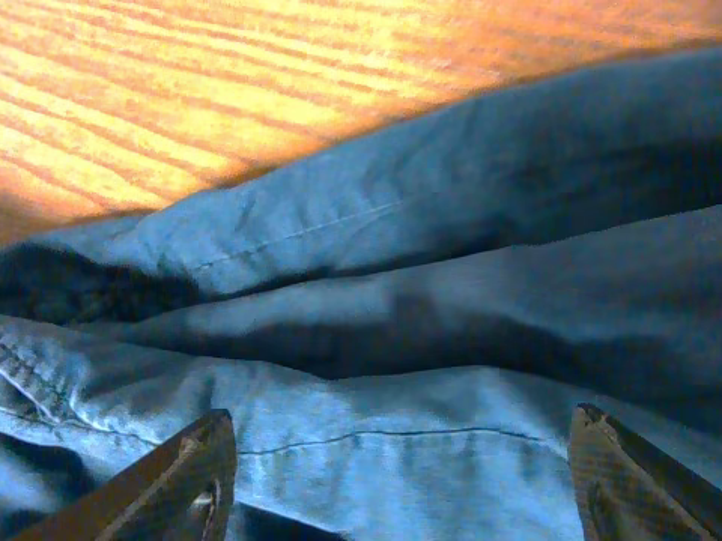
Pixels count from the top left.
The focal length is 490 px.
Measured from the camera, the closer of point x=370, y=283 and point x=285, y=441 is point x=285, y=441.
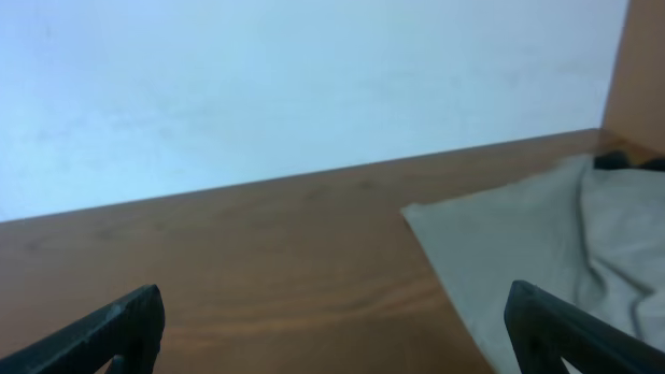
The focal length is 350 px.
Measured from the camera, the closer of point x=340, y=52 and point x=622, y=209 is point x=622, y=209.
